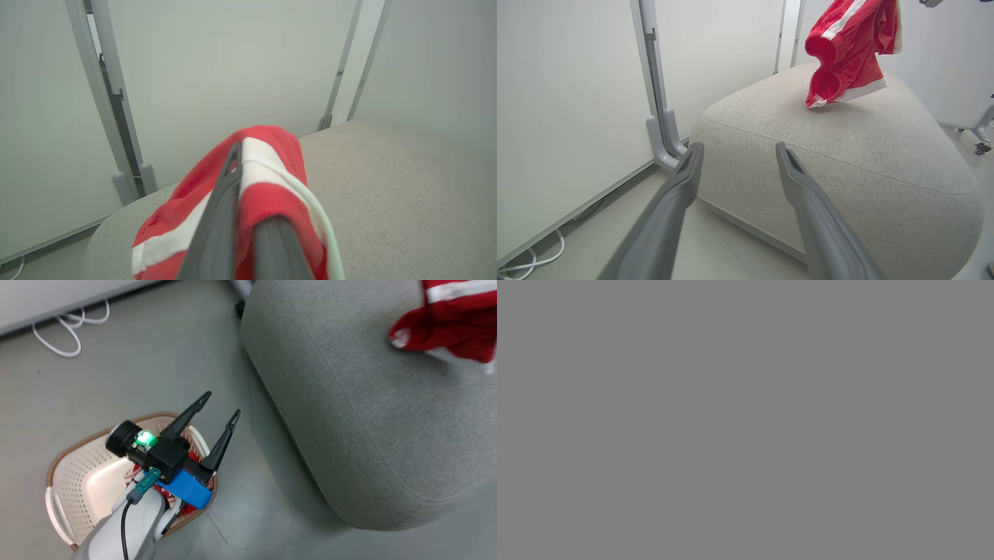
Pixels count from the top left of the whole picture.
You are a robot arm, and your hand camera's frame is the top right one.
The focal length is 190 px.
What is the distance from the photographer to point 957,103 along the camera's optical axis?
1052mm

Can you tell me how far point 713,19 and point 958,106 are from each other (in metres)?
1.456

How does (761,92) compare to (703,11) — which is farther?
(703,11)

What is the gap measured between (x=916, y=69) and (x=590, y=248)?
5.444ft

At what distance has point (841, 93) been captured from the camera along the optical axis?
0.386 m

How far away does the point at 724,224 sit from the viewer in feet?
1.850

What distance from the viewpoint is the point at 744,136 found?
0.375 m

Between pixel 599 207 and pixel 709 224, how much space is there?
36.1cm

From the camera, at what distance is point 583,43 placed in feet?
1.347

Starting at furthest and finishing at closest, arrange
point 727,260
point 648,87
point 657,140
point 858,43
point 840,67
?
point 657,140, point 648,87, point 727,260, point 840,67, point 858,43

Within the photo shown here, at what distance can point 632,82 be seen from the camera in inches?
21.38

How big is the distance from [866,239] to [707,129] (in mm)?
352

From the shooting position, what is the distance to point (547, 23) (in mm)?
344

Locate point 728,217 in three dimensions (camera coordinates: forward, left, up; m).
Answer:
(0.506, 0.046, -0.223)

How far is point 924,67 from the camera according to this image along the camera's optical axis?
40.87 inches

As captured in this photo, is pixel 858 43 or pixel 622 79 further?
pixel 622 79

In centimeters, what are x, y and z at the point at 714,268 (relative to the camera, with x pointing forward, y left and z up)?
(45.8, 7.8, -33.0)
